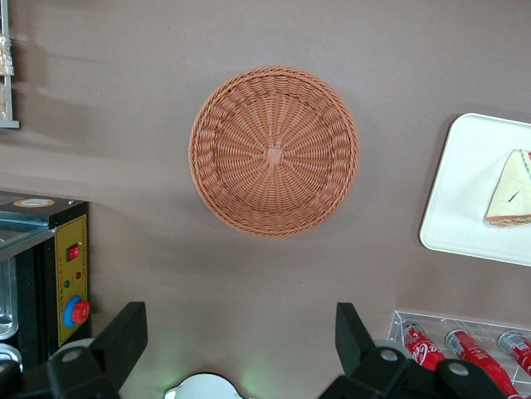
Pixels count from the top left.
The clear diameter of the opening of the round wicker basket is 27 cm.
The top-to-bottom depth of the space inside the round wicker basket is 4 cm.
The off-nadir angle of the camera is 12°.
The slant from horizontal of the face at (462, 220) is 1°.
